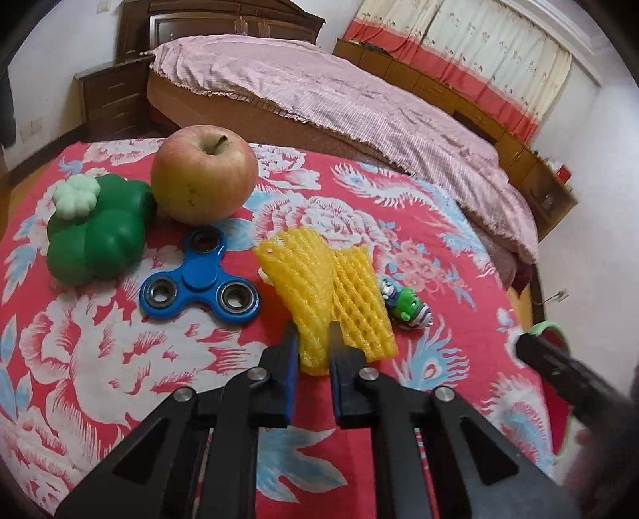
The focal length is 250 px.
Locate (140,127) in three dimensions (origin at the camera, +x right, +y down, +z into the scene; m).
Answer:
(-1.052, -0.816, 1.016)

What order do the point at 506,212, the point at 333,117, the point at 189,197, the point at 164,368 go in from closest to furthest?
the point at 164,368 < the point at 189,197 < the point at 506,212 < the point at 333,117

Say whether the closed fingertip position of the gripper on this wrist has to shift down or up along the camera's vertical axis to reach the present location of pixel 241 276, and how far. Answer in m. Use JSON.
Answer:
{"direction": "up", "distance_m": 0.027}

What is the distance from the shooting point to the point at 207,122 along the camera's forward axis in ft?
2.61

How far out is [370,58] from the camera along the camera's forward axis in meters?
2.13

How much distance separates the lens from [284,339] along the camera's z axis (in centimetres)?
10.5

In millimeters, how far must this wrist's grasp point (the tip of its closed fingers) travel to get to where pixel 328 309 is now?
14

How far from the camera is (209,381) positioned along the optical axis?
0.11 meters

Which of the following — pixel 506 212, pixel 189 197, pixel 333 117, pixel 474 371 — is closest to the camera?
pixel 189 197

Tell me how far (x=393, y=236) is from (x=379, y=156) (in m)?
0.46

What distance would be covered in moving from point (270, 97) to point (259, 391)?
81.2cm

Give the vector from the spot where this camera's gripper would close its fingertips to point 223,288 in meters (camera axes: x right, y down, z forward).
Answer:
(-0.052, -0.021, 0.002)

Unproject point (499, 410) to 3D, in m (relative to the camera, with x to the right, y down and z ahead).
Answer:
(0.159, 0.127, 0.140)

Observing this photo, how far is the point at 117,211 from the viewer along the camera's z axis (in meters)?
0.12

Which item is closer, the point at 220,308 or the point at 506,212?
the point at 220,308

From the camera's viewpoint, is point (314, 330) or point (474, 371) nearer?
point (314, 330)

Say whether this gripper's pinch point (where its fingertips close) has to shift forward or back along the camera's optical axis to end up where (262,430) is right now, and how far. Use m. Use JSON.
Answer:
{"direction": "back", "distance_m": 0.030}

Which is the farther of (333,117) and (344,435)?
(333,117)

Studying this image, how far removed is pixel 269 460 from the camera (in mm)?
92

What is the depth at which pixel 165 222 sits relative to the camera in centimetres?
15.3

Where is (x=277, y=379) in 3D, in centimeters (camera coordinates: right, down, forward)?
(-1.4, 4.0, 7.8)

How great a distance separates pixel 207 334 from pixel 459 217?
1.112 ft

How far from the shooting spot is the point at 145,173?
17.7 cm

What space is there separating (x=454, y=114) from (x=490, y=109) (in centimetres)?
57.9

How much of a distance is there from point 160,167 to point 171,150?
1.2 cm

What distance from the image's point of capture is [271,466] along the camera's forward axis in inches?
3.53

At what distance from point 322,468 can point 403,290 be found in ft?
0.41
